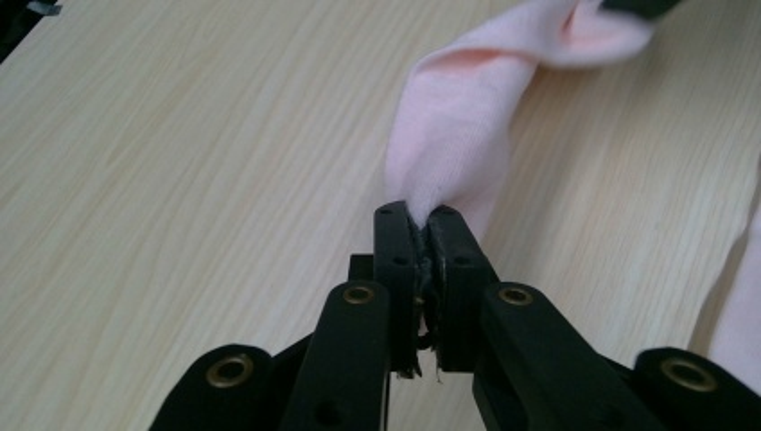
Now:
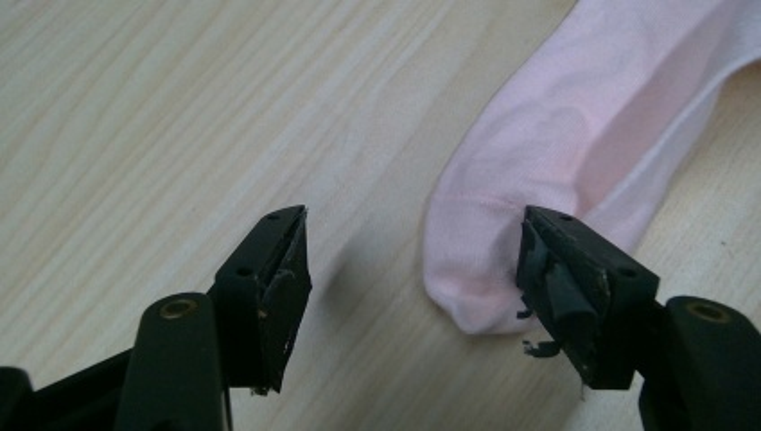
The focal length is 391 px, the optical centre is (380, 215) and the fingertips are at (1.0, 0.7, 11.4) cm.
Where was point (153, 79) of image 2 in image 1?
[221, 195]
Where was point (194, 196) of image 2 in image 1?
[270, 274]
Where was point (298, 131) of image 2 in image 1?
[338, 212]
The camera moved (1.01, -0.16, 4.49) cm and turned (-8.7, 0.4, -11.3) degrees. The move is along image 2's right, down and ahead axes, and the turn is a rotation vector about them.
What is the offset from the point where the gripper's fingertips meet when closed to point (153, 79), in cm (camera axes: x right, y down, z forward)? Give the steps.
Match in image 1: (221, 195)
Lens distortion: small
Without the rotation = (221, 195) rotated by (8.7, -0.4, 11.3) degrees = (227, 102)
Shift in x = 227 - 153 = 74 px
Pixels from centre = 227 - 380 = -153 px
Depth = (focal length * move right - pixels from centre * move ahead) / shift = (391 * 1.01 - (-153) * 4.49) / 74 = (394.91 - (-686.97)) / 74 = 1081.88 / 74 = 14.6 cm
Right of the camera = (x - centre x) * depth / focal length = (153 - 380) * 14.6 / 391 = -8.5 cm
Down from the camera = (y - centre y) * depth / focal length = (79 - 215) * 14.6 / 391 = -5.1 cm
Offset = (right, down, depth) - fingertips = (-8.5, -5.1, 14.6) - (1.0, 0.7, 11.4) = (-9.5, -5.8, 3.2) cm
If I closed now, would that point be between the fingertips? no
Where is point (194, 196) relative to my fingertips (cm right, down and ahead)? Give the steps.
Match in image 1: (270, 274)
Lens distortion: small
Without the rotation = (270, 274) rotated by (8.7, -0.4, 11.3) degrees = (264, 192)
Shift in x = 264 - 194 = 70 px
Pixels from centre = 264 - 380 = -116 px
Depth = (focal length * move right - pixels from centre * move ahead) / shift = (391 * 1.01 - (-116) * 4.49) / 70 = (394.91 - (-520.84)) / 70 = 915.75 / 70 = 13.1 cm
Right of the camera = (x - centre x) * depth / focal length = (194 - 380) * 13.1 / 391 = -6.2 cm
Down from the camera = (y - centre y) * depth / focal length = (196 - 215) * 13.1 / 391 = -0.6 cm
Offset = (right, down, depth) - fingertips = (-6.2, -0.6, 13.1) - (1.0, 0.7, 11.4) = (-7.2, -1.3, 1.7) cm
If I closed now, would that point be between the fingertips? no
